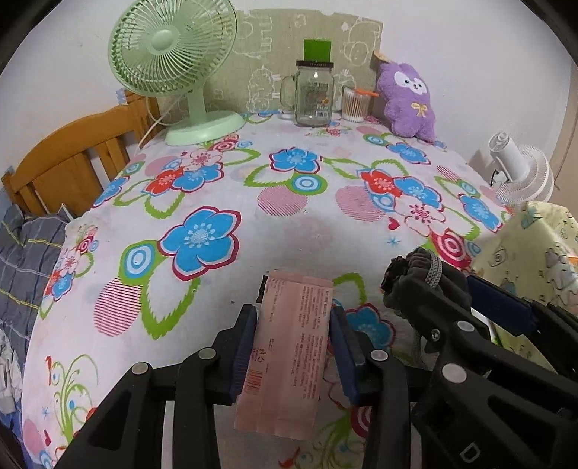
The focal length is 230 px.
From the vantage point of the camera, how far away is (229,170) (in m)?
0.296

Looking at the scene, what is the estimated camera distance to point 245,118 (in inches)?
18.60

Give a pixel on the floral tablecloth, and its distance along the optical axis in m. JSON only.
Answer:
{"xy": [289, 230], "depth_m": 0.212}

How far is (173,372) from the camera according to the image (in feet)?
0.216

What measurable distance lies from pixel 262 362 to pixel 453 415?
0.293 ft

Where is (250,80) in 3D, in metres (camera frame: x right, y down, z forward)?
(-0.093, -0.375, 0.456)

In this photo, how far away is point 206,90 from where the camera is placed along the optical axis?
45.8 cm

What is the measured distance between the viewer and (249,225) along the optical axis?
21.8 cm

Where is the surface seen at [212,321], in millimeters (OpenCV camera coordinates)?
(-55, 61, 149)

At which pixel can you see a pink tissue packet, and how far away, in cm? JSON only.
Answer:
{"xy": [289, 349], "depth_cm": 10.4}

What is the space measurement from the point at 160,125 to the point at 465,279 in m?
0.654

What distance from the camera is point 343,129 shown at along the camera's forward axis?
42.1cm

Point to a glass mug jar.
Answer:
(313, 97)

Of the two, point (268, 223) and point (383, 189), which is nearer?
point (268, 223)

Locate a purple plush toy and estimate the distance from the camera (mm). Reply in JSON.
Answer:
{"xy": [408, 100], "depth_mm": 388}

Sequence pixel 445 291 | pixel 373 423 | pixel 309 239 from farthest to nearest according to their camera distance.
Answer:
pixel 309 239, pixel 445 291, pixel 373 423

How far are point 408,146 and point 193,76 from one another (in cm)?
40.8

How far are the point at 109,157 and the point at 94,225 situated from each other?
0.437 m

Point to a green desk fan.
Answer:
(177, 63)

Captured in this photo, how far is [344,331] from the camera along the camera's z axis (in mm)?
92

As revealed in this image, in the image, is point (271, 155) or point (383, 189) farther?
point (271, 155)

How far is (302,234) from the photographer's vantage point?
0.687ft

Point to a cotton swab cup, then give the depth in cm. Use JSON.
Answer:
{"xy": [355, 104], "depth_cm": 44.3}
